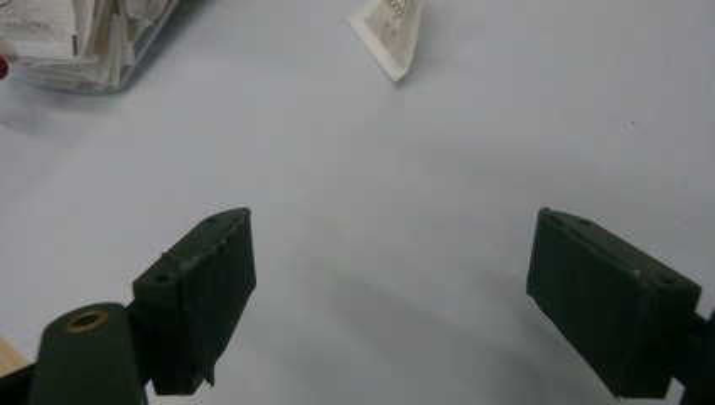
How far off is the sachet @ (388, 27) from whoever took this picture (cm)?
Its depth is about 18.6 cm.
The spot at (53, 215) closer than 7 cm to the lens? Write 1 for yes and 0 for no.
0
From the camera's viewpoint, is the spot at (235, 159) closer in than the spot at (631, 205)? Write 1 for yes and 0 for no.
0
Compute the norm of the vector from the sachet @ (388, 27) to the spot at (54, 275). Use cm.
I'd say 19.0 cm.
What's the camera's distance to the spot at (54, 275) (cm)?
Approximately 15.4 cm.
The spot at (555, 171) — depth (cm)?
The depth is 13.4 cm.
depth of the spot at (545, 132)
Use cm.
Its depth is about 14.3 cm.
